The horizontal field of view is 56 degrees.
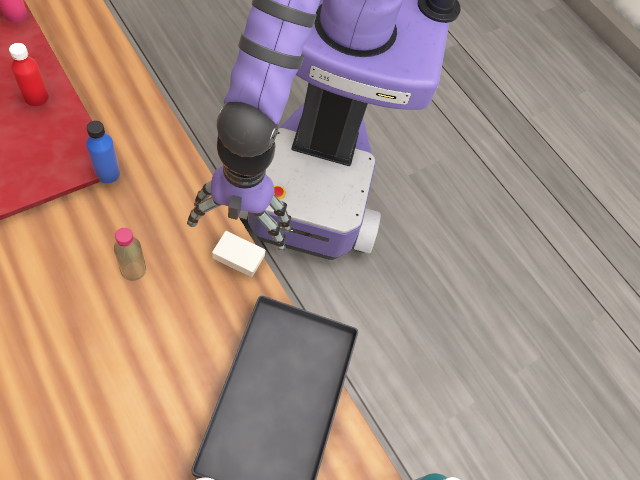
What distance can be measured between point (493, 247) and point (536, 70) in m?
0.92

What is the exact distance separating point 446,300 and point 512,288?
0.24 m

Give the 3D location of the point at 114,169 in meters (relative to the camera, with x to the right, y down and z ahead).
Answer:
(-0.368, -0.126, 1.069)

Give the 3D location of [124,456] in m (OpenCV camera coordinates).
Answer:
(-0.290, 0.322, 0.887)

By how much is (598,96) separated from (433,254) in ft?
3.69

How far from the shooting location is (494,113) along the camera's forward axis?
2356 mm

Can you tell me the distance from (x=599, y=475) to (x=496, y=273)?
67.3 centimetres

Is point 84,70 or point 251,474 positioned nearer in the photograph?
point 251,474

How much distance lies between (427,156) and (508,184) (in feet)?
1.04

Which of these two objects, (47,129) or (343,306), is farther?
(343,306)

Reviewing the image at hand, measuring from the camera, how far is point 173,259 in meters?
1.04

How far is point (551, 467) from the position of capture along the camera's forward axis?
1.74m

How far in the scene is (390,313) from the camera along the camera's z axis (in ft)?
6.18

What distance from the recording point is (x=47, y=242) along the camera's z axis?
1024 millimetres

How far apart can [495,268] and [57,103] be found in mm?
1452

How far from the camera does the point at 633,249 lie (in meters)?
2.15

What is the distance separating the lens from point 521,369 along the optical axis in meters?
1.87

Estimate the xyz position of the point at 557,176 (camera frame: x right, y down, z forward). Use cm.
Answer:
(89.7, -24.0, 225.6)

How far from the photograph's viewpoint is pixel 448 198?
2.13m

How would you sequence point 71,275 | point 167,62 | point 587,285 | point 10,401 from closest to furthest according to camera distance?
point 10,401 → point 71,275 → point 587,285 → point 167,62

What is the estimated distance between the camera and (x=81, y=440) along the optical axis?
34.96 inches

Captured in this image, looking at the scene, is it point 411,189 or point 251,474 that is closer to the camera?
point 251,474

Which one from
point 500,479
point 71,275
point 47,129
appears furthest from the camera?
point 500,479
